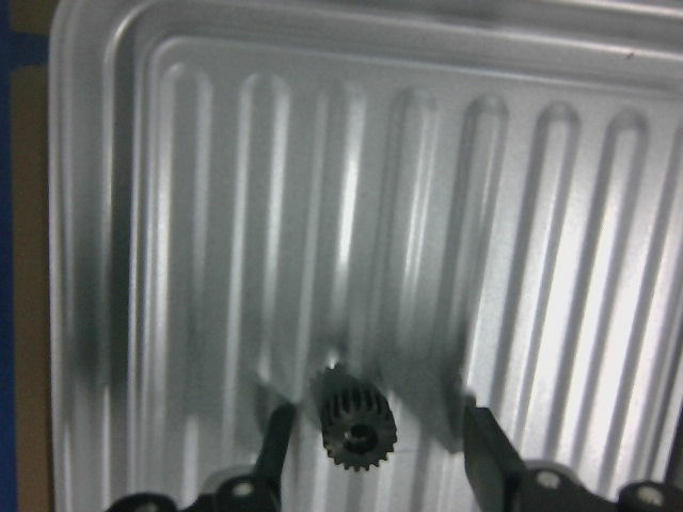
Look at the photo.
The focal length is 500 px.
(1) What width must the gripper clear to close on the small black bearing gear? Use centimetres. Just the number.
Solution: 2.1
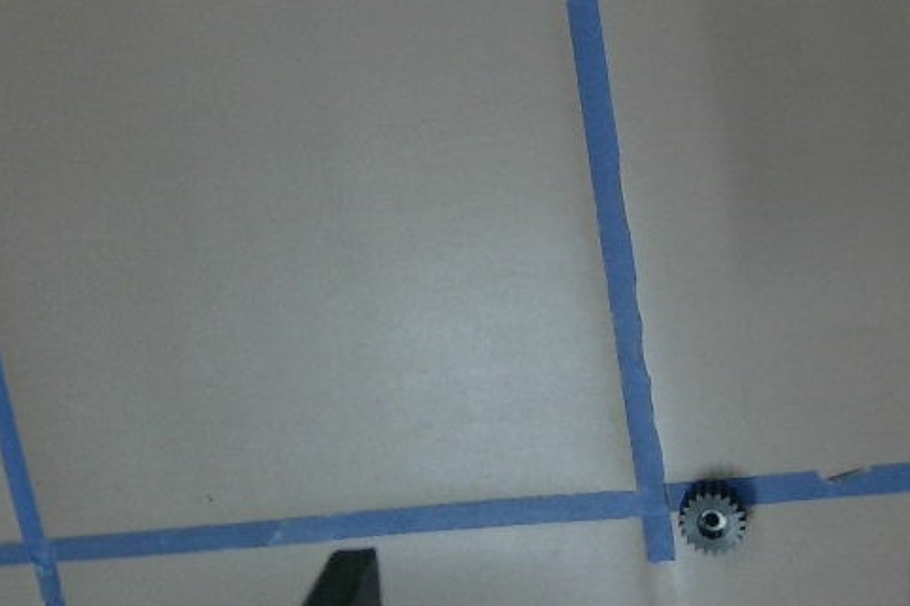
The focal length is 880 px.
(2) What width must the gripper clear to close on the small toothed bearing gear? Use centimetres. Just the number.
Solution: 2.2
